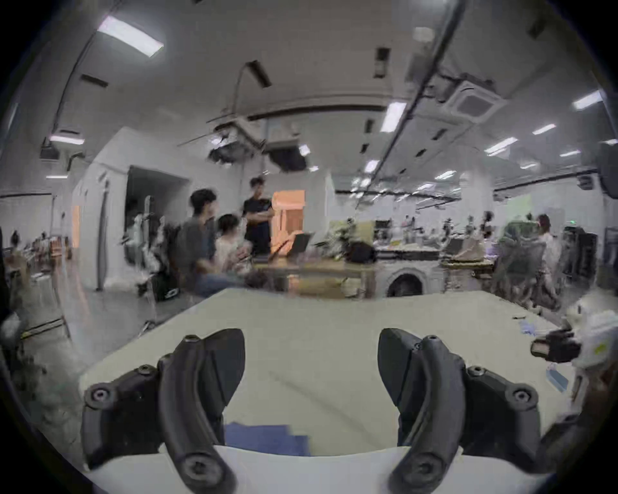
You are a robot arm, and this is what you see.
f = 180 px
1. Estimate depth: the point at column 268, row 201. Reply in plain English.
The point at column 268, row 201 has a depth from the camera of 2.53 metres.
2. Estimate depth: the point at column 369, row 116. Reply in plain English.
The point at column 369, row 116 has a depth from the camera of 5.21 metres.
3. Estimate depth: the point at column 264, row 266. Reply in plain English.
The point at column 264, row 266 has a depth from the camera of 1.29 metres.
